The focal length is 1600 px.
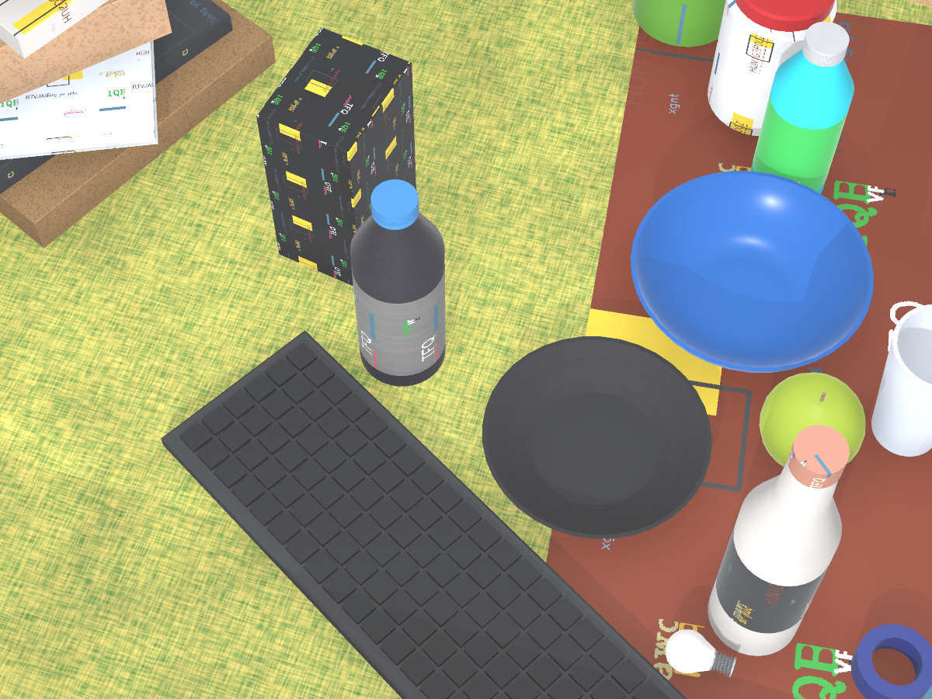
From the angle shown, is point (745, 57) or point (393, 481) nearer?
point (393, 481)

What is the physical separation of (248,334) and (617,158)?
12.66 inches

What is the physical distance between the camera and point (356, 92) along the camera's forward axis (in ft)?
3.536

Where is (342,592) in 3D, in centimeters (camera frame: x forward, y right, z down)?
(104.7, -8.0, 15.9)

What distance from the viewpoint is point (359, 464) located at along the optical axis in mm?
1095

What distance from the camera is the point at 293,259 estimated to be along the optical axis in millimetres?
1202

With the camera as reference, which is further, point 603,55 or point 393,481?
point 603,55

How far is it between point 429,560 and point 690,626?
0.176 metres

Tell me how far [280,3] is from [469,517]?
19.88 inches

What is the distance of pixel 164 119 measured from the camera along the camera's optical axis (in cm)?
123.2

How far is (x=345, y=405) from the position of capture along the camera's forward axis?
44.08 inches

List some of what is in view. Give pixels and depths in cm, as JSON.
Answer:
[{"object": "bottle", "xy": [780, 547], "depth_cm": 91.7}, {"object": "box", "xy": [335, 146], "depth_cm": 105.4}]

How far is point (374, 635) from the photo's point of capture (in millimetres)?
1031

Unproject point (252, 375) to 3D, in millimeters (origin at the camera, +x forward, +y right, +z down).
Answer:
(1135, -151, 18)

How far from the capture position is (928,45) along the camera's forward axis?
131.8cm

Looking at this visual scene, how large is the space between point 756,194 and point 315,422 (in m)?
0.372

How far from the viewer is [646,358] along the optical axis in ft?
3.724
